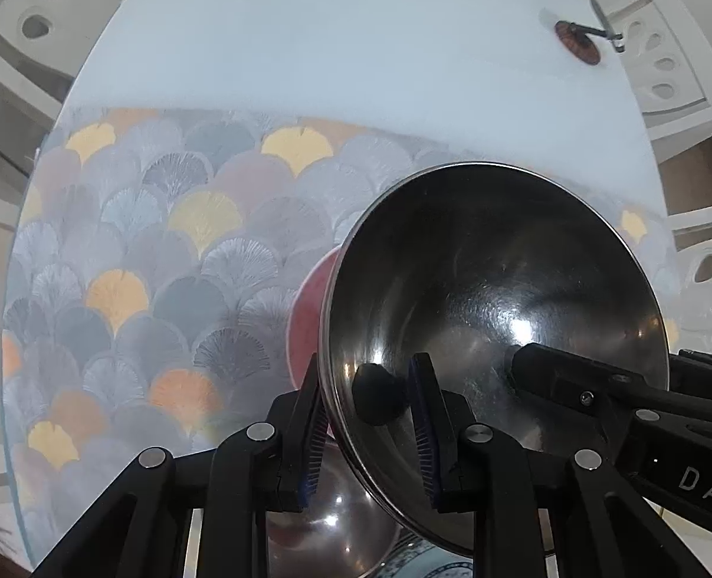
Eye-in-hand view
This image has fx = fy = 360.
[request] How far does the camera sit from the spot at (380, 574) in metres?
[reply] 0.222
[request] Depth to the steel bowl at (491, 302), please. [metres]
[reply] 0.136
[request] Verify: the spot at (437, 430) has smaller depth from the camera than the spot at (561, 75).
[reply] Yes
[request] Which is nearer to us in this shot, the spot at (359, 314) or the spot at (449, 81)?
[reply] spot at (359, 314)
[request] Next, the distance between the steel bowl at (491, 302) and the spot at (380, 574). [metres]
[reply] 0.241
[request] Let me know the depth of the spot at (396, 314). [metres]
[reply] 0.128
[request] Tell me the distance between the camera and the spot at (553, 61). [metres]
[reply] 0.368
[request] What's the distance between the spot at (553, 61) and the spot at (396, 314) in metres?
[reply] 0.470
